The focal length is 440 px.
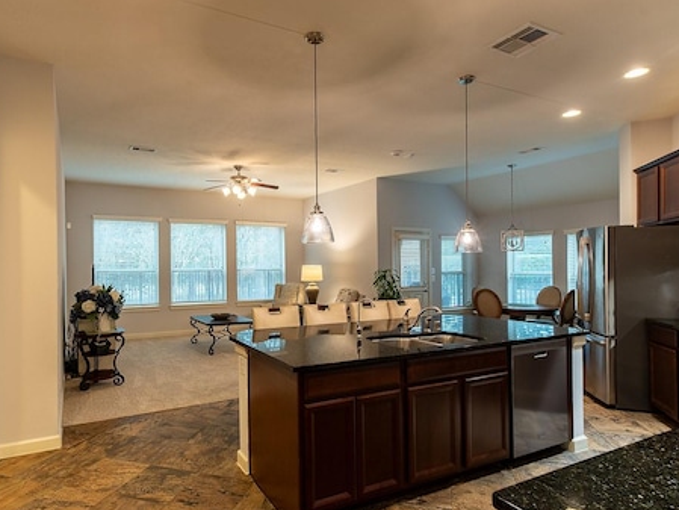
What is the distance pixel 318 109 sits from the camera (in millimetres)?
4231

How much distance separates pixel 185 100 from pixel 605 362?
4.67 metres

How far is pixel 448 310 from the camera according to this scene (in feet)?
30.0

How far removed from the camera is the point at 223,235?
8.91 metres

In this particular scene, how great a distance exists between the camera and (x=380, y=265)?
7.80 m

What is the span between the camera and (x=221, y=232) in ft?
29.2

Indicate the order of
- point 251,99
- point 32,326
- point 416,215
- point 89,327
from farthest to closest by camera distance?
1. point 416,215
2. point 89,327
3. point 251,99
4. point 32,326

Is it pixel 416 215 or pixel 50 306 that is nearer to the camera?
pixel 50 306

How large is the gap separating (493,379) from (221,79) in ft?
9.85

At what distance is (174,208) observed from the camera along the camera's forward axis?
328 inches

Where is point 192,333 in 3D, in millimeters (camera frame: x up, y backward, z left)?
(-1534, -8344, 2891)

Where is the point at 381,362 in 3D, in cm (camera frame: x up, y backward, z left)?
(-61, -254, -23)

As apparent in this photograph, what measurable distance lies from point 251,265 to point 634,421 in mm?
6927

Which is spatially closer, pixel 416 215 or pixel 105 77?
pixel 105 77

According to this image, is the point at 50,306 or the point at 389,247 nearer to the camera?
the point at 50,306

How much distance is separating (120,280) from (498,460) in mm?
7100

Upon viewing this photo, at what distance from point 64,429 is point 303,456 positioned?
2.57 metres

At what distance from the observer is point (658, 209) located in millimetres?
4538

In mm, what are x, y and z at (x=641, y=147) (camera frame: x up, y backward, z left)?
(1156, -5035, -3204)

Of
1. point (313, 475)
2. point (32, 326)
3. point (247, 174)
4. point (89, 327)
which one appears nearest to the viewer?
point (313, 475)

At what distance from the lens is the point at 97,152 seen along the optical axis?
5399 mm

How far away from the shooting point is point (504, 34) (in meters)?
2.96

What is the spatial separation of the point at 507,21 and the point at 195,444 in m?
3.70
